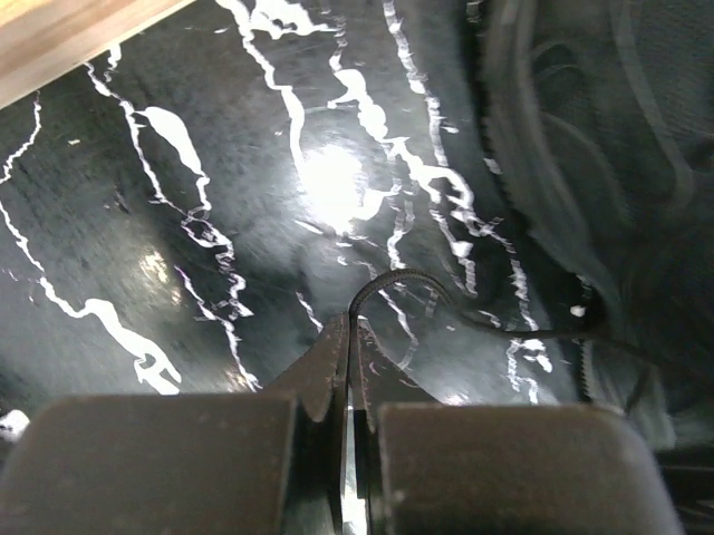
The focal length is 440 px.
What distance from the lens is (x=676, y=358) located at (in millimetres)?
173

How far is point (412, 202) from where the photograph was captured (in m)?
0.188

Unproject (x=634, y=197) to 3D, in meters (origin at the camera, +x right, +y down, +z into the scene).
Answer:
(0.095, -0.025, 0.149)

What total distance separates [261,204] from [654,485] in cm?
15.6

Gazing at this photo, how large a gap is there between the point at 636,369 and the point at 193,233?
0.674 feet

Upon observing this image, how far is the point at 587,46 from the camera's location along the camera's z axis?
0.137 m

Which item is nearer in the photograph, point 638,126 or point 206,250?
point 638,126

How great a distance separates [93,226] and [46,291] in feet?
0.094

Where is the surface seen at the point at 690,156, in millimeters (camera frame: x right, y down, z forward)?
(103, -36, 133)

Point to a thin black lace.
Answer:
[393,279]

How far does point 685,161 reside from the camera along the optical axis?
13.4 centimetres

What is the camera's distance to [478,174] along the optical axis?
194mm

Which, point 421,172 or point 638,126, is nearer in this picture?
point 638,126

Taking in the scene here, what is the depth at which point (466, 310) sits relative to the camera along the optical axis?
21.0 cm

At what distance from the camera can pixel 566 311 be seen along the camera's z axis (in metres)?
0.229

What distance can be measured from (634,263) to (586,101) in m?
0.064

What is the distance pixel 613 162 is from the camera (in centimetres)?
14.8
